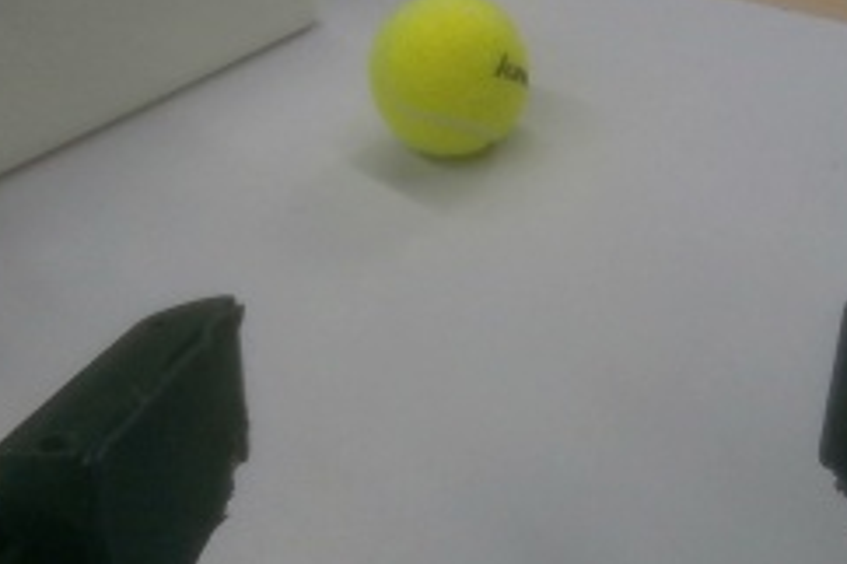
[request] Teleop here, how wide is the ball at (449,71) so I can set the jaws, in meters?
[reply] 0.063 meters
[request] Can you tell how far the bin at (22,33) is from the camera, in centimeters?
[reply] 33.3 centimeters
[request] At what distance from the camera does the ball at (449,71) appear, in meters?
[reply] 0.291 meters
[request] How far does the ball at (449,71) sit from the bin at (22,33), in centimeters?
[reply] 19.5 centimeters
